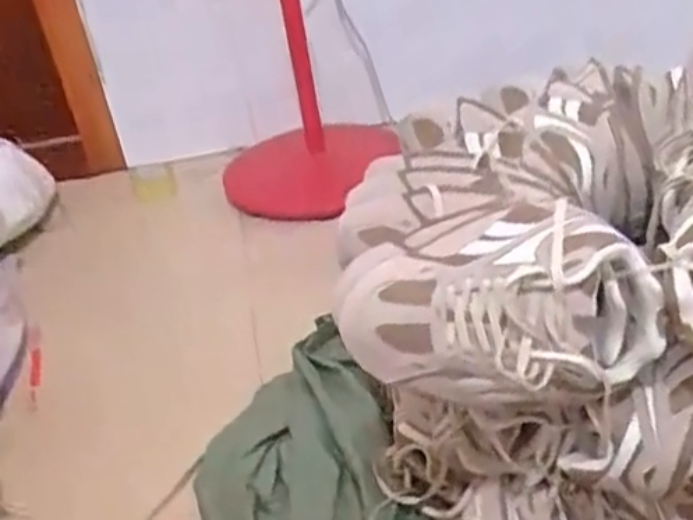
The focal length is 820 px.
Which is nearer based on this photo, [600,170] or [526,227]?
[526,227]

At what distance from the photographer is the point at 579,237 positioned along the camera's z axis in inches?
25.90

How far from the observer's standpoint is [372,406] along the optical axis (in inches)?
48.66

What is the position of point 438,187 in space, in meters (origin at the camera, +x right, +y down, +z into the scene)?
(0.089, -0.069, 0.787)

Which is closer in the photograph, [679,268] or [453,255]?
[679,268]

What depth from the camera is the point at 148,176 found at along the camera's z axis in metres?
2.182

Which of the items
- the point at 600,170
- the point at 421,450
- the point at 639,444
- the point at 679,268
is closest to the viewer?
the point at 679,268

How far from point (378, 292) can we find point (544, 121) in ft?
0.909

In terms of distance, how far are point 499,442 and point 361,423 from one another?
41.4cm

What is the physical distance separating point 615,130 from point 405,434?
431 millimetres

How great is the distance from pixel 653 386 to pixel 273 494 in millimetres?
590

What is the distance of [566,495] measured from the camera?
78.8 cm

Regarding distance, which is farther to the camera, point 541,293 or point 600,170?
point 600,170

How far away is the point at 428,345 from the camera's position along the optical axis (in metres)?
0.709

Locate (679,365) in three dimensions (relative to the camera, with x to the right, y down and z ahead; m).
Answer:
(0.284, 0.090, 0.681)

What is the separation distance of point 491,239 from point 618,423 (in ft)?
0.630

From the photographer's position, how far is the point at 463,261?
0.710 meters

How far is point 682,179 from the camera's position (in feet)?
2.260

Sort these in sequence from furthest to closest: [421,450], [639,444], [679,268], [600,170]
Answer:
[421,450] > [600,170] > [639,444] > [679,268]

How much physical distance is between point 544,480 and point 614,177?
0.308 m

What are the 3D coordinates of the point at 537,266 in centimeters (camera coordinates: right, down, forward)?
(15.1, 0.5, 64.2)

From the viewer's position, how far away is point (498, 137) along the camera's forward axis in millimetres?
790

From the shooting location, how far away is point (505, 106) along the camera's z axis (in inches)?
35.68
